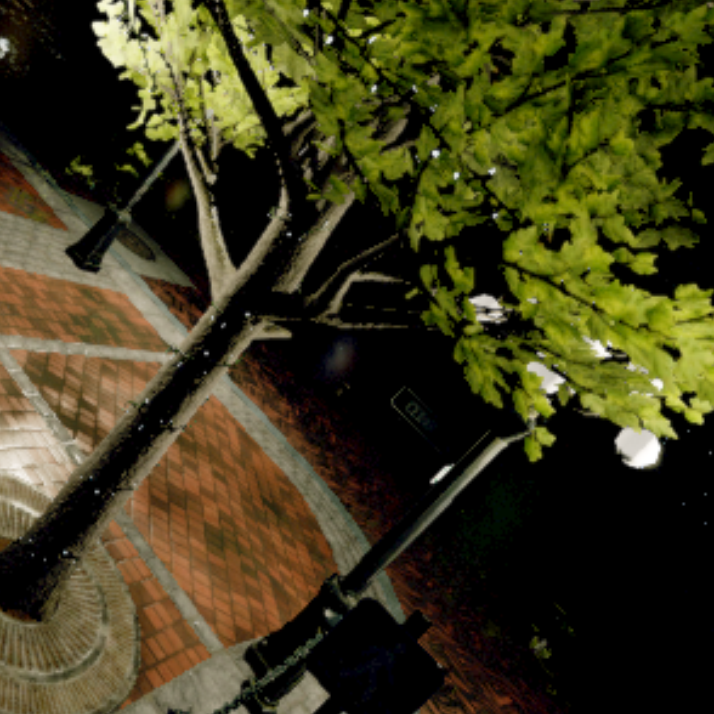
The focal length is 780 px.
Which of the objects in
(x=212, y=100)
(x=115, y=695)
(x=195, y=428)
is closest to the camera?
(x=115, y=695)

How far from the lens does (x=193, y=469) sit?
24.6 feet

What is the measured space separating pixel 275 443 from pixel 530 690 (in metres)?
4.16

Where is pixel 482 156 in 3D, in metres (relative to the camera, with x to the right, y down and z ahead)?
(0.38, -0.64, 2.46)

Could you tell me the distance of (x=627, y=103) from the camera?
3.08m

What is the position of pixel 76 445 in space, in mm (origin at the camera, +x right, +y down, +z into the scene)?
(-2313, 706, 6221)

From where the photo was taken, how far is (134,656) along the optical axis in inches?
194

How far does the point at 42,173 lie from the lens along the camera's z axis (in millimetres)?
11230

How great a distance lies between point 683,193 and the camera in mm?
22804

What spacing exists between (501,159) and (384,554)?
318cm

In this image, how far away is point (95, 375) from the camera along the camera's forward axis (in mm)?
7478

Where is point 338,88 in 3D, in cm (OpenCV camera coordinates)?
(-7, -91, 255)

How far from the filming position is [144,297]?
10.3 metres

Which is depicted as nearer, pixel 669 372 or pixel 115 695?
pixel 669 372

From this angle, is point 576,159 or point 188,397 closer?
point 576,159

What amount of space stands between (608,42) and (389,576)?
8171 millimetres

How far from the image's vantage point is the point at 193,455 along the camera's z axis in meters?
7.73

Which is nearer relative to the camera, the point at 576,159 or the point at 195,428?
the point at 576,159

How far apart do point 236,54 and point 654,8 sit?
1.65 metres

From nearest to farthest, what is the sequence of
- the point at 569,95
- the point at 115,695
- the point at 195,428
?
the point at 569,95 → the point at 115,695 → the point at 195,428

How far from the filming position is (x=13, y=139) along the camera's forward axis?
37.7 feet

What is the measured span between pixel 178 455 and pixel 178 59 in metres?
4.25

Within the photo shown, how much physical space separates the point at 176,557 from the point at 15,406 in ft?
5.71
